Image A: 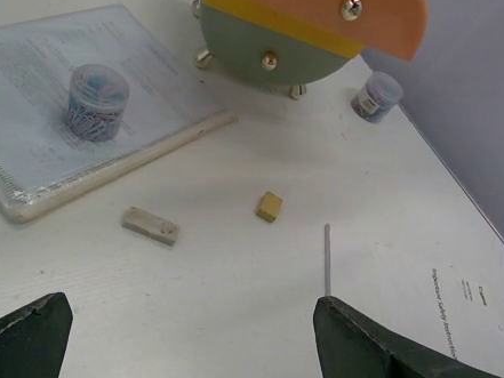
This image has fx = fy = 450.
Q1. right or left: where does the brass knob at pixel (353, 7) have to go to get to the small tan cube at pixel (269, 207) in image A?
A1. left

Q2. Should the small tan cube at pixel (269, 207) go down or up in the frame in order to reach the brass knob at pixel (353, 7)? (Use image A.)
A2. up

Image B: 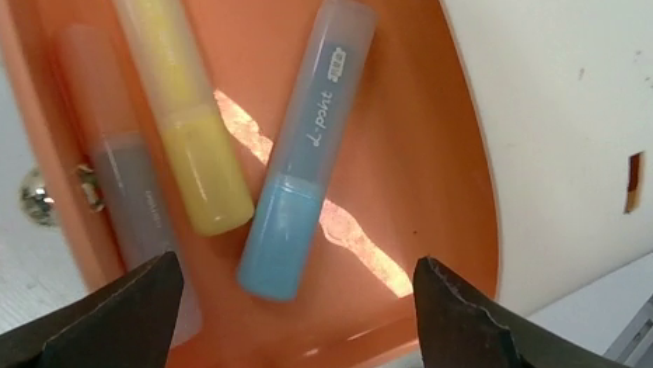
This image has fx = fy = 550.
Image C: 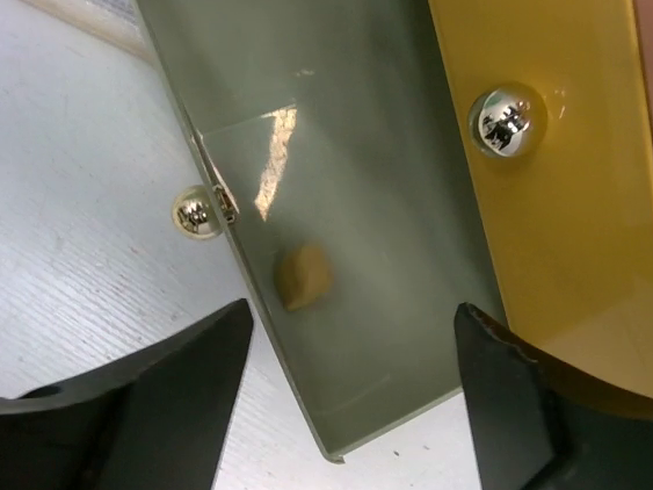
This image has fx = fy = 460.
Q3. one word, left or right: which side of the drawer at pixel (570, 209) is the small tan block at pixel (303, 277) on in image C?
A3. left

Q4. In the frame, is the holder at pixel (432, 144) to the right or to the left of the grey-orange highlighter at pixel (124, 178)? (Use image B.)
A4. right

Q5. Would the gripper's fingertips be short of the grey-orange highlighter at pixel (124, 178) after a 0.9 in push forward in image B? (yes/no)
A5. yes

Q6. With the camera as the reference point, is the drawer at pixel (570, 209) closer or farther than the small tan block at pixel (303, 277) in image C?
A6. closer

